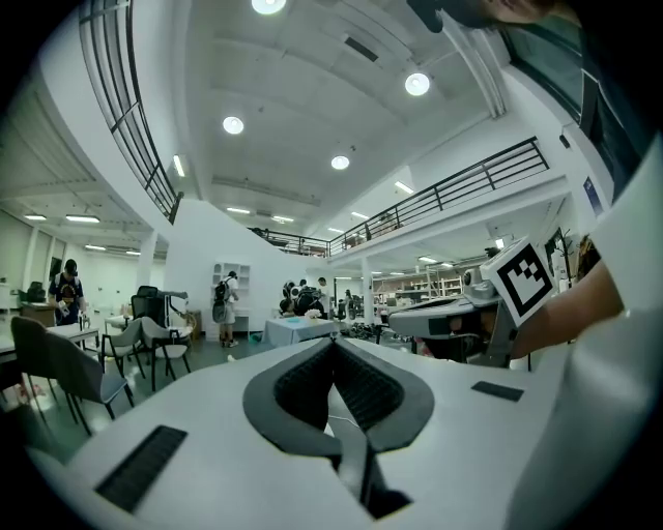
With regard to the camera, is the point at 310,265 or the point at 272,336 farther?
the point at 310,265

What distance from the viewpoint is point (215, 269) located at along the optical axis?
11.809 feet

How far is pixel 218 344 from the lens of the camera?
9.328 ft

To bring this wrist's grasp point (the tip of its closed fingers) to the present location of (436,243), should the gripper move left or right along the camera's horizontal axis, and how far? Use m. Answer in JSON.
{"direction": "right", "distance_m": 3.167}

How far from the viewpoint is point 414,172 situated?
4191 mm

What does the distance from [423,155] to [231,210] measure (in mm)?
9414

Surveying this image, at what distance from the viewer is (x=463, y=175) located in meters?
2.93

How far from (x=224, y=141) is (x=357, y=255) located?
652.7 centimetres

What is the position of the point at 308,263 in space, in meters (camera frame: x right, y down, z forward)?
(-1.019, 0.072, 6.943)

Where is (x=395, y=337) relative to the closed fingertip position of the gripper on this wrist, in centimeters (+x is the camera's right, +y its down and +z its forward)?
(163.2, 190.2, 352.5)

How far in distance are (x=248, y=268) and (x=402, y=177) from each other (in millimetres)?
6571

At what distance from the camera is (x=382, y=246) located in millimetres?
4945

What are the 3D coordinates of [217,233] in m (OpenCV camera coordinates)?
(-3.216, -0.804, 3.845)

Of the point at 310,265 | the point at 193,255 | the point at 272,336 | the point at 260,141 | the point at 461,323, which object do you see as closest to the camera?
the point at 461,323

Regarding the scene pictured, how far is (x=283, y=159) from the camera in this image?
5376 millimetres

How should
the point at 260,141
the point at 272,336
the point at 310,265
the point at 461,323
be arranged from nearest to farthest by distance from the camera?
the point at 461,323 < the point at 272,336 < the point at 260,141 < the point at 310,265

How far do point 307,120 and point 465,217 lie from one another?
16.829ft

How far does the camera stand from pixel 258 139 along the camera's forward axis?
430.3 cm

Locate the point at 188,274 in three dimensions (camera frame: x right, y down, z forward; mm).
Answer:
(-3710, 339, 3252)

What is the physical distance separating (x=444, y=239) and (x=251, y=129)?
684.8 centimetres

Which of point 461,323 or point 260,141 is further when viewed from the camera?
point 260,141

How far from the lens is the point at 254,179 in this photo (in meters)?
6.32

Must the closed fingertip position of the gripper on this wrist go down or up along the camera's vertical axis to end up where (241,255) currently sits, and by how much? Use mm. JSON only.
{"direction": "up", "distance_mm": 242}

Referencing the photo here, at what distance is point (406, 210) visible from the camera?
4610 mm

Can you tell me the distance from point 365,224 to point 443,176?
11.191 ft

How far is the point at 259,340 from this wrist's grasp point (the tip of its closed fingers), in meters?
4.31

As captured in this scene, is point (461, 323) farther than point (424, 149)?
No
